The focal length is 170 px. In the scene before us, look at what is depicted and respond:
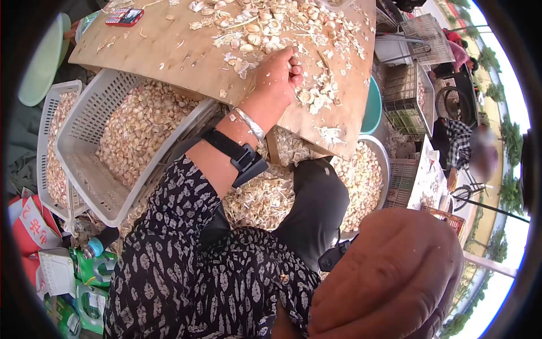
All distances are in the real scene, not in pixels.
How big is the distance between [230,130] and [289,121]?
166 mm

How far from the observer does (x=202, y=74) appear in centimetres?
27.8

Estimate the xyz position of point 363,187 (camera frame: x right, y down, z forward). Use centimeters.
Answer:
(49.0, 7.9, 83.0)

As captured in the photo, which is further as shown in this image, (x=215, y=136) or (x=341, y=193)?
(x=341, y=193)

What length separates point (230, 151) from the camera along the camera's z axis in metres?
0.224

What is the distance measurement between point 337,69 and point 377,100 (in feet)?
1.928

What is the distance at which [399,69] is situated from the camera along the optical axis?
0.969m

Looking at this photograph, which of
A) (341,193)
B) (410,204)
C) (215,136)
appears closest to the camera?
(215,136)

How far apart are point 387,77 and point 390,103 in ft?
1.257

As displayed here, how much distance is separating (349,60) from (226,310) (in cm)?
58.9

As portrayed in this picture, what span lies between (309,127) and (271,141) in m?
0.166

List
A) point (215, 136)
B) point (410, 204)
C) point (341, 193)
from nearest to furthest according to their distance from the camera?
point (215, 136), point (341, 193), point (410, 204)

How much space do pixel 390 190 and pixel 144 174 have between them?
1261 millimetres

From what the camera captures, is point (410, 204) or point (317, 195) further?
point (410, 204)

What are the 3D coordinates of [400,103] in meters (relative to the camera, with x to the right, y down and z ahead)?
(0.863, -0.466, 0.846)

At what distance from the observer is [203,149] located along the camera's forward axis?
22.2 cm

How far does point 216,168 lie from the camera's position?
0.725 ft

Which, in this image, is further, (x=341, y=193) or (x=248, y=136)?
(x=341, y=193)

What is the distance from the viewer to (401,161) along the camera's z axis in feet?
3.170

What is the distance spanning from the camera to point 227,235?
1.116 feet

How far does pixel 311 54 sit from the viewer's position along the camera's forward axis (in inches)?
13.52

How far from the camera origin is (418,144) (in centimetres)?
103.3

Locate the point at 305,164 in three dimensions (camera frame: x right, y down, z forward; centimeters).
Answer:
(10.4, -2.5, 52.2)
